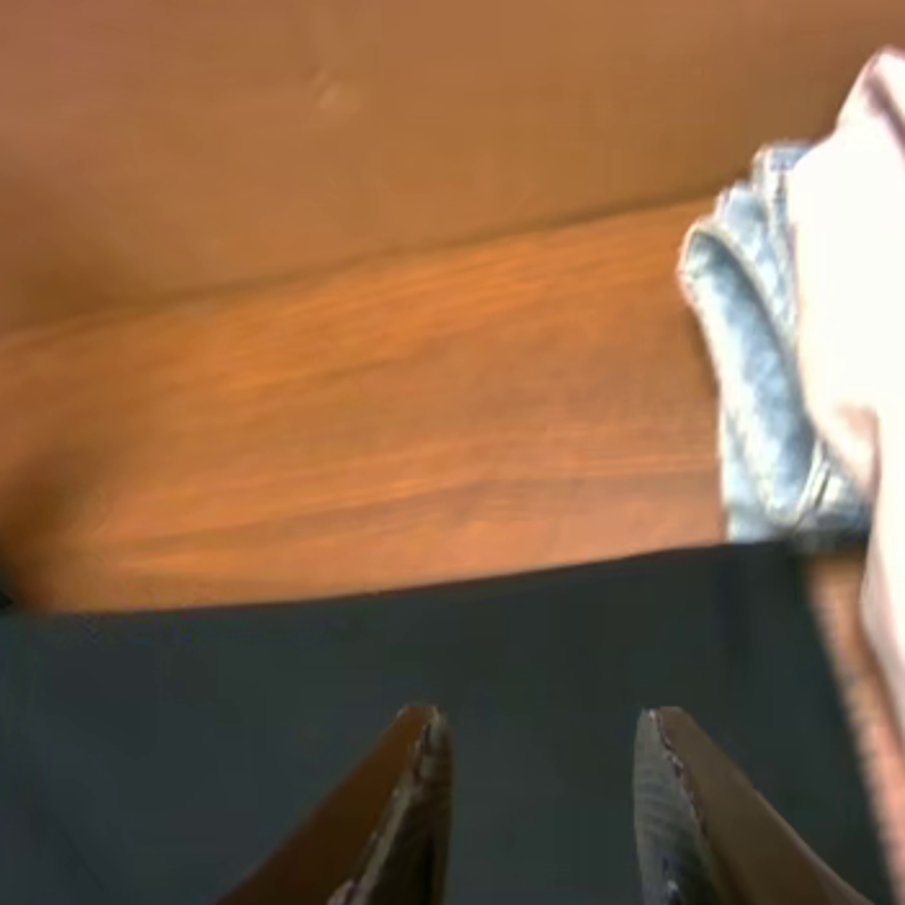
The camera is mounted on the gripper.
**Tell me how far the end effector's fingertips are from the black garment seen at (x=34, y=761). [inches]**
14.5 inches

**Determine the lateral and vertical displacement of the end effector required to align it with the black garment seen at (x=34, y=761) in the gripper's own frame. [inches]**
left: 8.8 inches, down: 8.2 inches

